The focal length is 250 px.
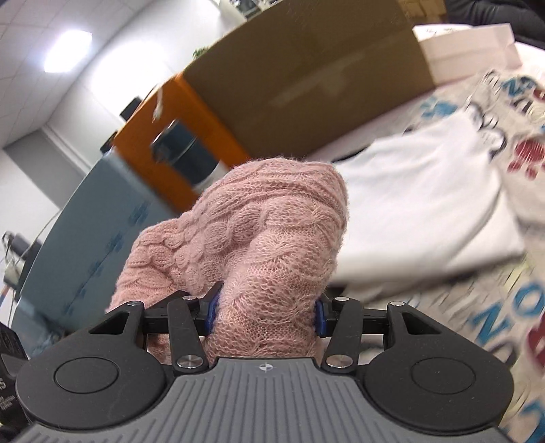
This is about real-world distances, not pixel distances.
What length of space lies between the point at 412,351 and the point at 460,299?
168 millimetres

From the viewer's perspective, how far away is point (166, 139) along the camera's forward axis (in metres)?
0.356

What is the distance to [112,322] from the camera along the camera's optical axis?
75 mm

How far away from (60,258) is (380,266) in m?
0.601

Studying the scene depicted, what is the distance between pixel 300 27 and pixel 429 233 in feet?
1.195

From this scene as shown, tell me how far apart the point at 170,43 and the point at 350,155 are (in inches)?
151.57

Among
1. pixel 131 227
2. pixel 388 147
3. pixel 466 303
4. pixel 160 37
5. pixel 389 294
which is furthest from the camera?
pixel 160 37

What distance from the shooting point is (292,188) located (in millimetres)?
115

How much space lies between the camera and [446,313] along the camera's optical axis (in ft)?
0.539

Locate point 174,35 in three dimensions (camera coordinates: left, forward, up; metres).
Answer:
(1.285, 2.761, 2.788)

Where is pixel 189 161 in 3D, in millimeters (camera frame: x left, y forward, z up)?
(117, 385, 105)

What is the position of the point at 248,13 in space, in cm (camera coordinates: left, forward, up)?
(19.7, 248.4, 283.0)

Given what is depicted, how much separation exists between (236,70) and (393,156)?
0.942 ft

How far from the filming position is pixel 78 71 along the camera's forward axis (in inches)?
99.25

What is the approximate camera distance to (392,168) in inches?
10.97

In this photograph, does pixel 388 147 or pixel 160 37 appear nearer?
pixel 388 147

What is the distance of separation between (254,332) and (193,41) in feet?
13.197

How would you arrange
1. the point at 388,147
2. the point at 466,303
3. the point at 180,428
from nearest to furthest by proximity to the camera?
the point at 180,428, the point at 466,303, the point at 388,147

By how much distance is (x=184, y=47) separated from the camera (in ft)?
9.513

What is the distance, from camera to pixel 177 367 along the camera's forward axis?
0.180 feet

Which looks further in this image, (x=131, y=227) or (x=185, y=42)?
(x=185, y=42)

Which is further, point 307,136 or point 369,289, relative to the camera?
point 307,136

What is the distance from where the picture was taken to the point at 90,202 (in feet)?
1.365
